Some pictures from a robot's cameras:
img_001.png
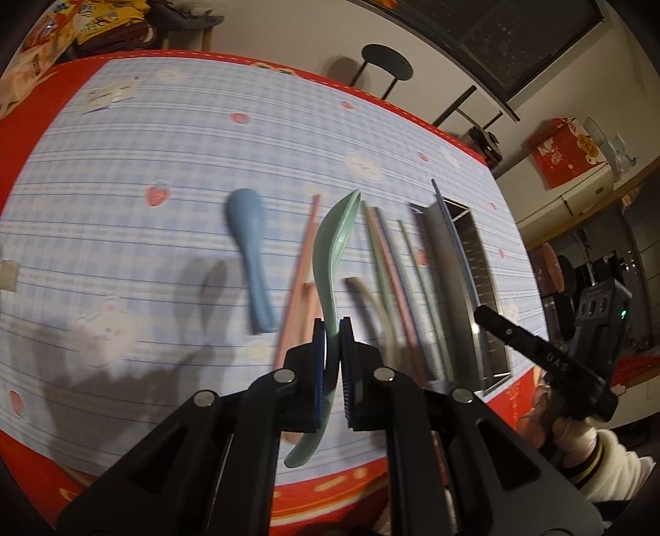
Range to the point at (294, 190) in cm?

28 cm

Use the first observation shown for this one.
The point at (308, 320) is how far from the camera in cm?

22 cm

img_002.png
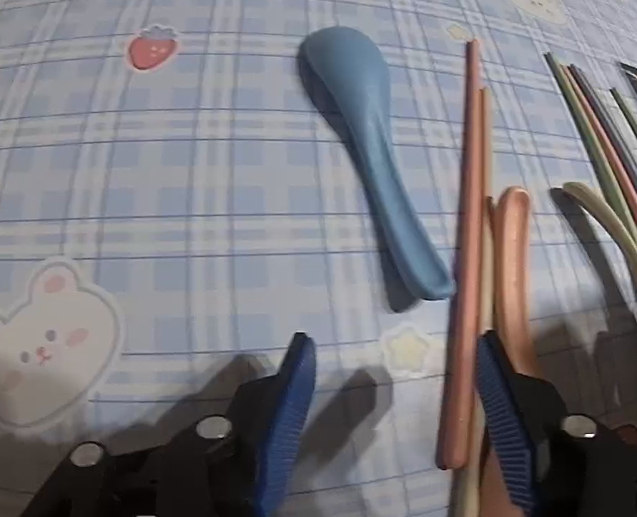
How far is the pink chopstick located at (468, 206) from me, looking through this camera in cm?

18 cm

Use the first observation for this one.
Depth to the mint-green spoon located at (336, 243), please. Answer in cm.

12 cm

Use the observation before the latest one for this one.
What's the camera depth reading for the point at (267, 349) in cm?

20 cm

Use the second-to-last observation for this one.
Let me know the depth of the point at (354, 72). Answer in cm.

101 cm

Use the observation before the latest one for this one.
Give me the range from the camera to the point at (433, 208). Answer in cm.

35 cm

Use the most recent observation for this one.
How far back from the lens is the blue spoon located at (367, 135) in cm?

18 cm

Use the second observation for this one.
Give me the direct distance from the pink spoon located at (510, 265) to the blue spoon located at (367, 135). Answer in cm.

8 cm

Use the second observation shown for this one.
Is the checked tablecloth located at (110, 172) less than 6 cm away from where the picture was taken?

No

